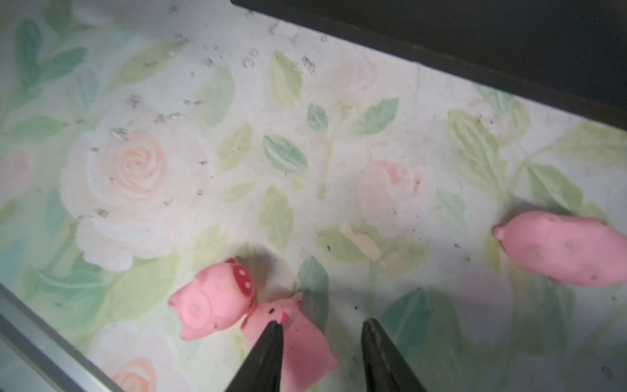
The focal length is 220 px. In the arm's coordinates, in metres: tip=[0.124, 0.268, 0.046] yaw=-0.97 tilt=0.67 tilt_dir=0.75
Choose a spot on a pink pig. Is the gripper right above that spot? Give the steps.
Pink pig: at (214, 300)
Where the gripper would land: (324, 306)
Gap right in the image ≈ -0.053 m
Gap up in the image ≈ 0.007 m
Image right, in the arm's axes = (cos(yaw), sin(yaw)) = (cos(-0.97), sin(-0.97)) = (0.565, -0.825)
Image up, in the arm's axes = (-sin(yaw), cos(yaw)) = (0.825, 0.565)
Move = gap right · image right + gap up · image up = -0.053 · (0.565, -0.825) + 0.007 · (0.825, 0.565) = (-0.024, 0.048) m
New position = tip + move = (0.124, 0.268) + (-0.024, 0.048) = (0.100, 0.316) m
Distance to move = √((-0.024)² + 0.048²) = 0.054 m
Lined up (within 0.02 m)? 0.054 ≥ 0.02, so no
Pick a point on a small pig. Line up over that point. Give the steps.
Small pig: at (571, 248)
Where the gripper would land: (324, 306)
Gap right in the image ≈ 0.119 m
Gap up in the image ≈ 0.034 m
Image right, in the arm's axes = (cos(yaw), sin(yaw)) = (cos(-0.97), sin(-0.97)) = (0.565, -0.825)
Image up, in the arm's axes = (-sin(yaw), cos(yaw)) = (0.825, 0.565)
Move = gap right · image right + gap up · image up = 0.119 · (0.565, -0.825) + 0.034 · (0.825, 0.565) = (0.095, -0.079) m
New position = tip + move = (0.124, 0.268) + (0.095, -0.079) = (0.219, 0.189) m
Distance to move = √(0.095² + (-0.079)²) = 0.124 m
Lined up before moving (within 0.02 m)? 0.124 ≥ 0.02, so no
